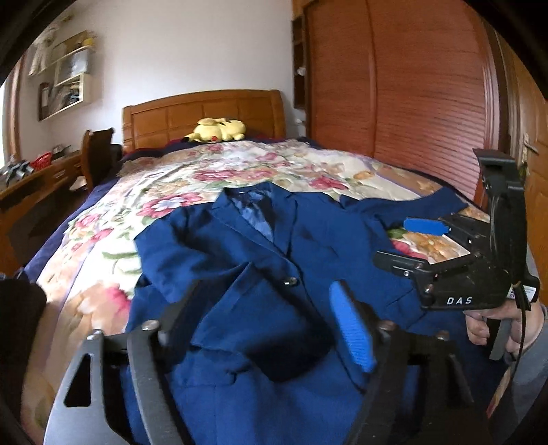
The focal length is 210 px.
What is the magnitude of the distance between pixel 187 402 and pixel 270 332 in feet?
0.374

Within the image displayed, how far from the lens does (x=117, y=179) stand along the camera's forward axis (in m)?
0.952

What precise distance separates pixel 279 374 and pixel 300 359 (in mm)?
26

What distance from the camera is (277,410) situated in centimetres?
13.8

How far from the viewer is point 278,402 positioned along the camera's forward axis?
14.6 centimetres

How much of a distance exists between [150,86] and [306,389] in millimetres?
2087

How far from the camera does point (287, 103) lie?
1.801 metres

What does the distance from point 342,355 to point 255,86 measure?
6.761 ft

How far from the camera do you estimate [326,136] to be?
4.692 ft

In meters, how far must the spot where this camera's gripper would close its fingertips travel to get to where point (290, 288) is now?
0.168

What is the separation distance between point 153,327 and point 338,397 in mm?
175

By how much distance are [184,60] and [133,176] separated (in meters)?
1.222

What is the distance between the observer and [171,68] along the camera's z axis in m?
1.287

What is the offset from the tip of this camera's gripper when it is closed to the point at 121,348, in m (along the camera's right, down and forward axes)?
(-0.059, 0.013, -0.070)

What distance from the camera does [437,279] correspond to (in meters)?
0.121

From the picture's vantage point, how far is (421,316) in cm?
20.7

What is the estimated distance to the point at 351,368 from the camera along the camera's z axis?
164mm

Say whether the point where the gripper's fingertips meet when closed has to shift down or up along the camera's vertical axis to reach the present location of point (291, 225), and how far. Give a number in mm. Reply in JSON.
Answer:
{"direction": "up", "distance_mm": 46}

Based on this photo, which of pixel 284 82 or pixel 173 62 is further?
pixel 284 82

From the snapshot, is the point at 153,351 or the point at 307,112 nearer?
the point at 153,351

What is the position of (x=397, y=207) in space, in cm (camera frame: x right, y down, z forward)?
(31.8, -5.7, 45.4)

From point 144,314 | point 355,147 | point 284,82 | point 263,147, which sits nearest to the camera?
point 144,314

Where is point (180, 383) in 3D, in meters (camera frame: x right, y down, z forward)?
(-0.090, 0.156, 0.160)

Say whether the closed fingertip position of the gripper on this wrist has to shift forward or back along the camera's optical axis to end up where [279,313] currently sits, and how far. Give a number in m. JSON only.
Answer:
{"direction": "forward", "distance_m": 0.092}

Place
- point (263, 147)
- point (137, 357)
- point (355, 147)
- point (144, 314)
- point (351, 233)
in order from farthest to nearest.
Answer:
point (263, 147), point (355, 147), point (351, 233), point (144, 314), point (137, 357)

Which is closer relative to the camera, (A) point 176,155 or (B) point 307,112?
(A) point 176,155

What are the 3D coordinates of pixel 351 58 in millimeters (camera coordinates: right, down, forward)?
(515, -1071, 916)
